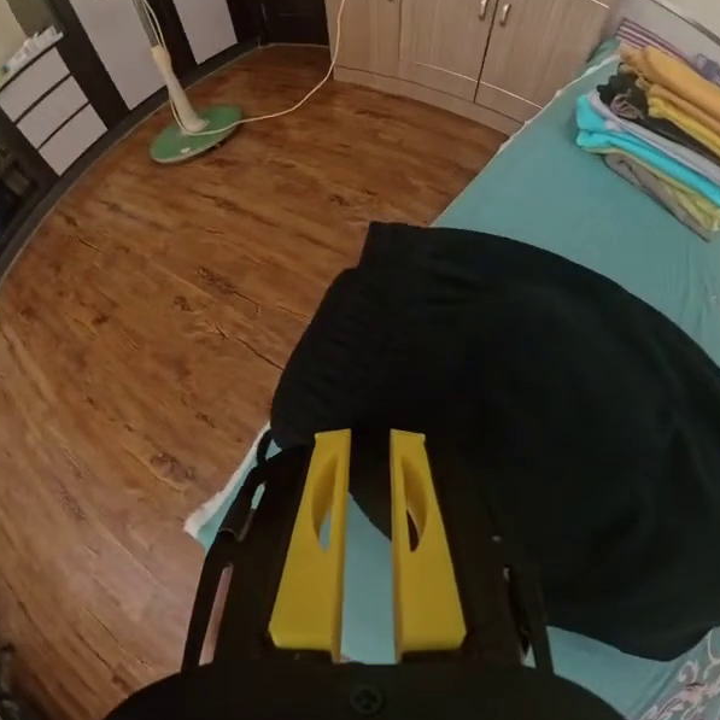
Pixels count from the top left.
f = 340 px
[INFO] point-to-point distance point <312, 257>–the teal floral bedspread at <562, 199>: 672 mm
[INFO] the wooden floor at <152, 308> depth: 895 mm
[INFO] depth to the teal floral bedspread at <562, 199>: 355 mm
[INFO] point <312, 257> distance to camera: 914 mm
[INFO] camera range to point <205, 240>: 968 mm
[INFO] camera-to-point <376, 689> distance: 37 mm
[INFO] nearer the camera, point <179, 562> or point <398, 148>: point <179, 562>
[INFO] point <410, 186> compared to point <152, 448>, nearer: point <152, 448>
